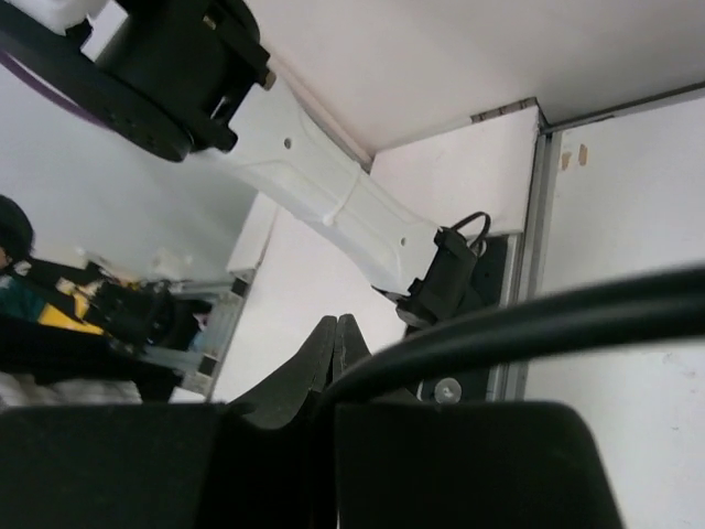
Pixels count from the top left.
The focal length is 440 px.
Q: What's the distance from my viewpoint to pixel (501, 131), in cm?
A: 57.8cm.
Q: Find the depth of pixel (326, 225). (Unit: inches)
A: 12.3in.
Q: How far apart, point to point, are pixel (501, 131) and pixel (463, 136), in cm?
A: 6.1cm.
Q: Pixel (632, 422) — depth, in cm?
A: 34.4cm.
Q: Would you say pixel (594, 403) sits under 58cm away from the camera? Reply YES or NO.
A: YES.
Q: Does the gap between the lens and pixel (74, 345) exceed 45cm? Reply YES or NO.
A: YES.
